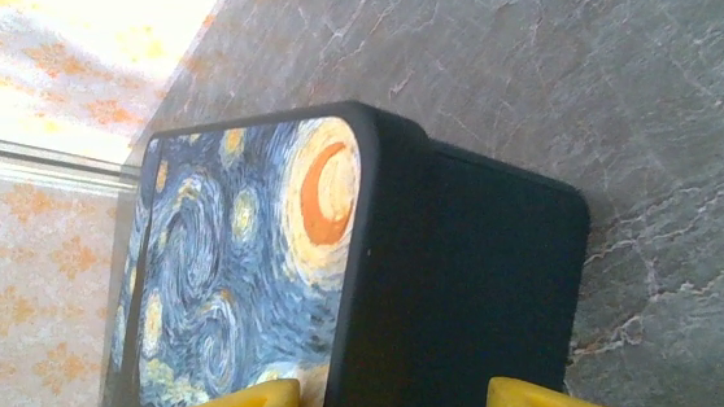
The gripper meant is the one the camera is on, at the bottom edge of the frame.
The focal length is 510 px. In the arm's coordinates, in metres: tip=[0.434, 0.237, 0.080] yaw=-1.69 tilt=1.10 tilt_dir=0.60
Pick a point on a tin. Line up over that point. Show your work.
Tin: pixel (249, 230)
Going straight down, the gripper lands at: (399, 402)
Gap right in the image ~ -0.038 m
Gap up in the image ~ 0.038 m
Image right, in the arm's axes = (cos(yaw), sin(yaw)) = (cos(-1.69), sin(-1.69)) = (-0.119, -0.993)
Image up, in the arm's axes = (-sin(yaw), cos(yaw)) = (0.993, -0.119)
Move = gap right * image right + gap up * image up = -0.038 * (-0.119, -0.993) + 0.038 * (0.993, -0.119) = (0.042, 0.033) m
Target = tip + move = (0.434, 0.237) + (0.042, 0.033) = (0.476, 0.270) m
Length of the move = sqrt(0.042**2 + 0.033**2) = 0.053 m
Lined up before the move (within 0.02 m)? 0.053 >= 0.02, so no
